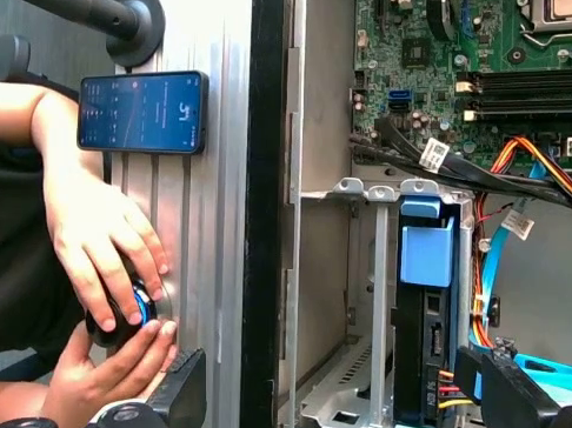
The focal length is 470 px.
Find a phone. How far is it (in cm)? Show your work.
Location: (152, 113)
Edge pixels: (143, 74), (143, 152)
Size in the image = 152 - 74 = 78 px
True size ≈ 7.8 cm
Depth = focal length × true size / size in the image = 470 × 7.8 / 78 = 47.0 cm
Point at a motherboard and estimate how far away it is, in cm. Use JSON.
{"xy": [523, 9], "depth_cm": 32.5}
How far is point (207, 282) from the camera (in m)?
0.443
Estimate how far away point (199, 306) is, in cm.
44.6
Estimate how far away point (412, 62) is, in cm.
35.4
